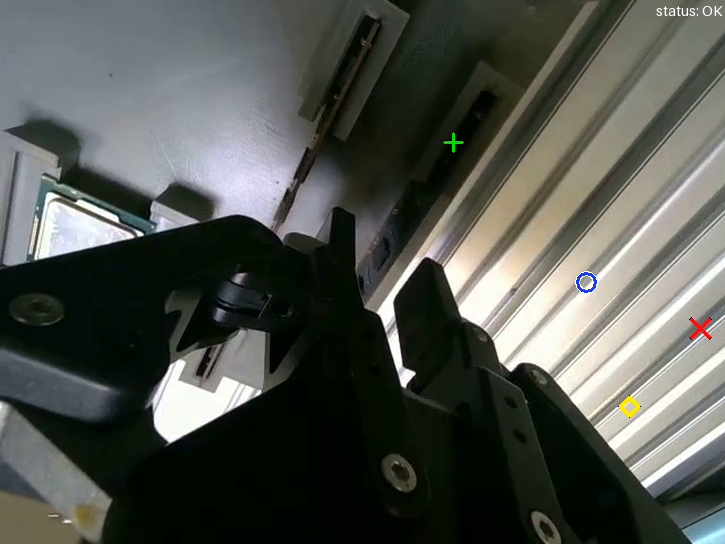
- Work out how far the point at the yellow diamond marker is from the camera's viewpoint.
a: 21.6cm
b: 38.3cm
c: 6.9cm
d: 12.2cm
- a: 21.6cm
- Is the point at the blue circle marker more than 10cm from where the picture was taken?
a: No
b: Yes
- b: Yes
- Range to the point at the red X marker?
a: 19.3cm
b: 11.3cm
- a: 19.3cm
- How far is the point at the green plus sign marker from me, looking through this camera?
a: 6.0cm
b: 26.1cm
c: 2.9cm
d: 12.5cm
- d: 12.5cm
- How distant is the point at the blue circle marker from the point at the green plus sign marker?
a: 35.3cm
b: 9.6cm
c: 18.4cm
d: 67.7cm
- b: 9.6cm
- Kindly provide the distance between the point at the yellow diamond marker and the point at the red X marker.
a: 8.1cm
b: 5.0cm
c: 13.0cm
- b: 5.0cm
